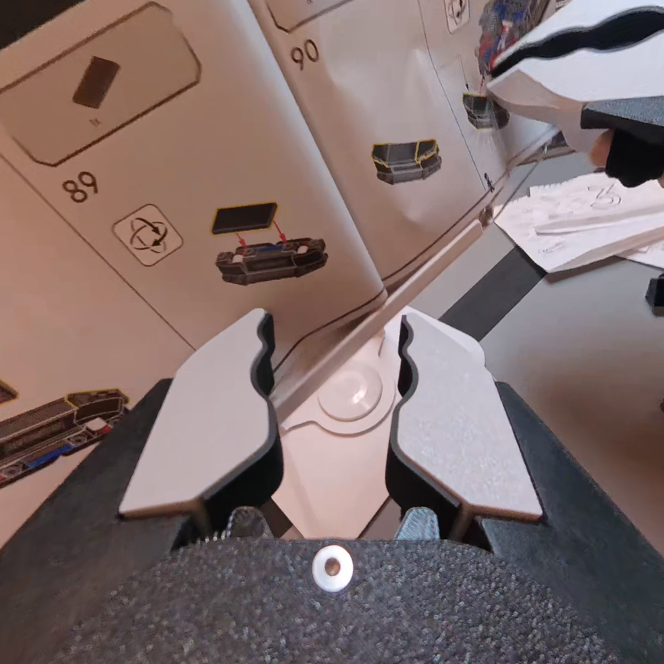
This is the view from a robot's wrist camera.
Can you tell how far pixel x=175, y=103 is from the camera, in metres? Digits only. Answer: 0.095
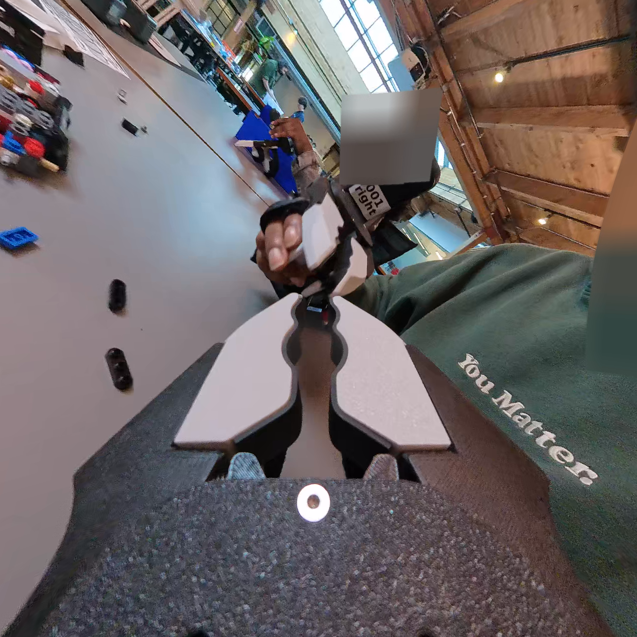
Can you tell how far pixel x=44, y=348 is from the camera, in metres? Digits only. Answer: 0.123
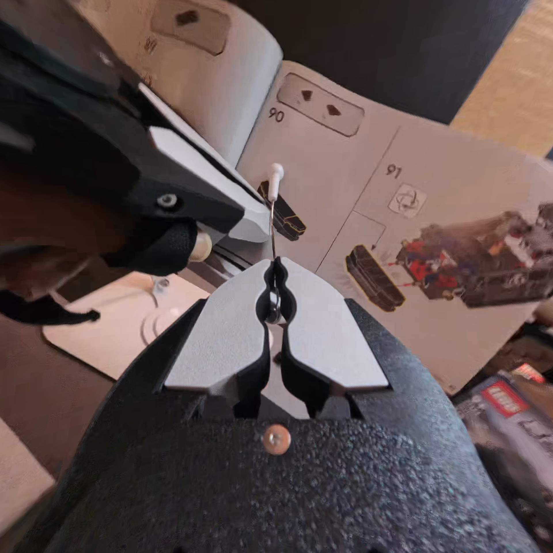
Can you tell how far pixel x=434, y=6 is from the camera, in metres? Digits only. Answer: 0.125
